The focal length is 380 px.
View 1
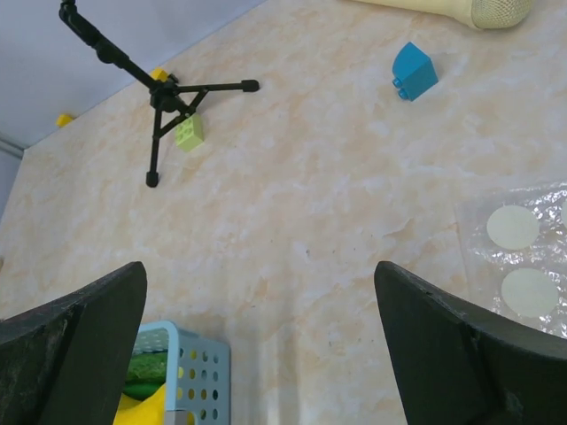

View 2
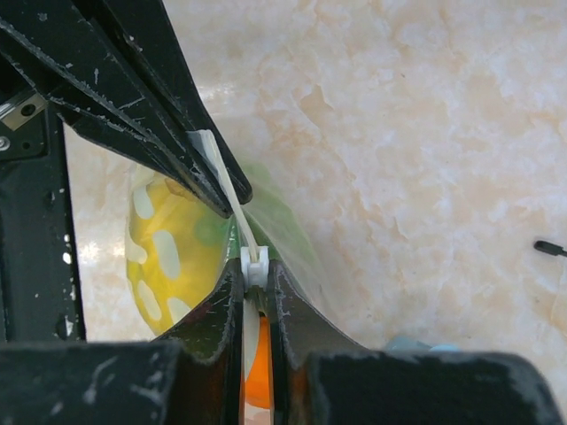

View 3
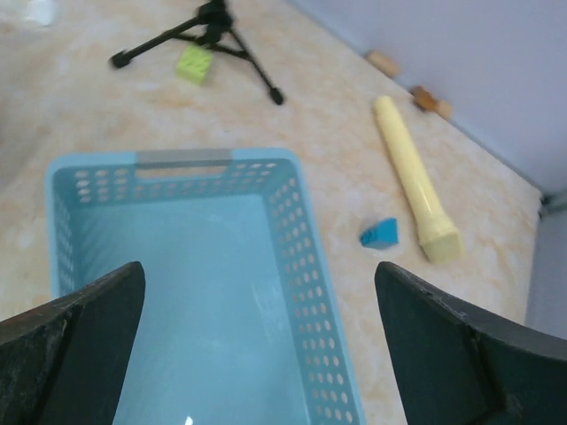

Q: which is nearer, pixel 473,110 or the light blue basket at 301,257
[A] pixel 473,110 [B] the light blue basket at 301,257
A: [B] the light blue basket at 301,257
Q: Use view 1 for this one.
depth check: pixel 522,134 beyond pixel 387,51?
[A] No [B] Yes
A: [A] No
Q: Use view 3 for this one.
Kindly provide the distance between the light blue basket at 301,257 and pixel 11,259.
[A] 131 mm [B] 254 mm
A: [B] 254 mm
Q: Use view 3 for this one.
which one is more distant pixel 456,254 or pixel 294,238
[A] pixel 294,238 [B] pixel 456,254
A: [B] pixel 456,254
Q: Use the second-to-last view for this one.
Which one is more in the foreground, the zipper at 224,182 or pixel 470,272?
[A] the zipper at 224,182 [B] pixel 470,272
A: [A] the zipper at 224,182
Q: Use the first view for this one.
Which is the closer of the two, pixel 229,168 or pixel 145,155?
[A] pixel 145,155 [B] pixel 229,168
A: [B] pixel 229,168
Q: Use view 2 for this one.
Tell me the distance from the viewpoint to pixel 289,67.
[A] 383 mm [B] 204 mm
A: [A] 383 mm
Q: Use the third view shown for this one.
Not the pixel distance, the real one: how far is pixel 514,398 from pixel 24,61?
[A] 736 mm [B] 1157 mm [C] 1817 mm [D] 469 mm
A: [D] 469 mm
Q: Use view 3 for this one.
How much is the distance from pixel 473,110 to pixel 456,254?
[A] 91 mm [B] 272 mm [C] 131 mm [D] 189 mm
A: [B] 272 mm
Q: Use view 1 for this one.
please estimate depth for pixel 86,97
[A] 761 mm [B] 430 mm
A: [A] 761 mm
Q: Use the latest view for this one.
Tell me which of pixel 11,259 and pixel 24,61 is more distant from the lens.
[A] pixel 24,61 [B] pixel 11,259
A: [A] pixel 24,61
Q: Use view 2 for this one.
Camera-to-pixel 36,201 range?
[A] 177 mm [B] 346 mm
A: [B] 346 mm
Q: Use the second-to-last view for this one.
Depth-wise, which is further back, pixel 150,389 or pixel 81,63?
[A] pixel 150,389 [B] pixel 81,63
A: [B] pixel 81,63
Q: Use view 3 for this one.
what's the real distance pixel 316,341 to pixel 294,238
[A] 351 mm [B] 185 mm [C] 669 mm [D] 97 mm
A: [D] 97 mm
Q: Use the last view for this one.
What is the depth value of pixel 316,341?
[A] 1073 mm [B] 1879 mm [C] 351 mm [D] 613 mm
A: [C] 351 mm
